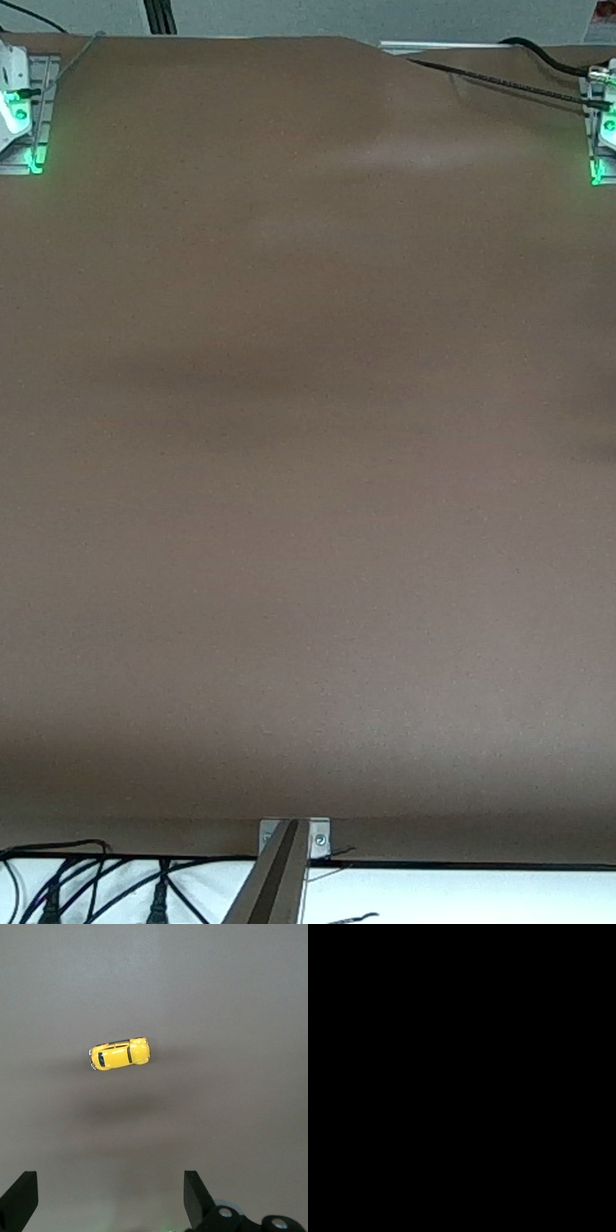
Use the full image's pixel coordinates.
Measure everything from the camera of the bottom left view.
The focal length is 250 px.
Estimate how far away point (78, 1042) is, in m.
0.452
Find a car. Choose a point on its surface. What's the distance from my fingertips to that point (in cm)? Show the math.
Where the fingertips would meet: pixel (111, 1174), depth ≈ 16.4 cm
Car: pixel (119, 1054), depth ≈ 43.0 cm
Ahead = object depth − fingertip depth = 43.0 − 16.4 = 26.6 cm
Right of the fingertips ≈ -0.2 cm
Down from the fingertips ≈ -10.7 cm
Straight-line distance = √(ahead² + right² + down²) = √(26.6² + (-0.2)² + (-10.7)²) = 28.7 cm
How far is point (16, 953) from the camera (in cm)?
40.5
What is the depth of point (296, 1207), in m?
0.581
